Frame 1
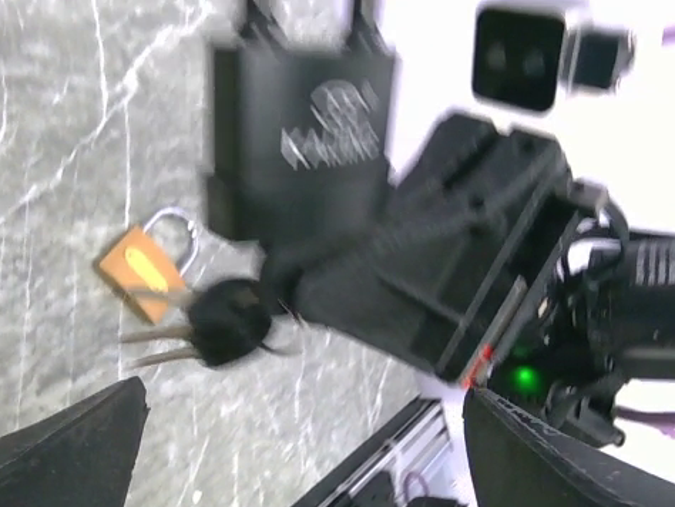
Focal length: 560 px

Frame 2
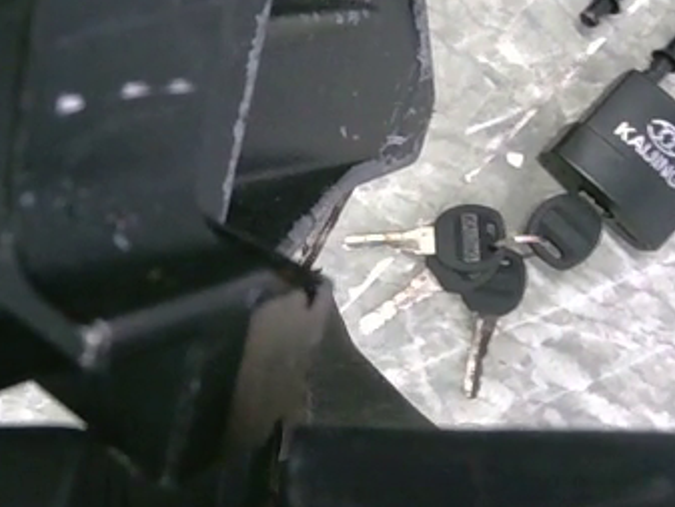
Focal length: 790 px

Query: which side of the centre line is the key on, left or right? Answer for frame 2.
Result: right
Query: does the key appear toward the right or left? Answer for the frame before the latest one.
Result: left
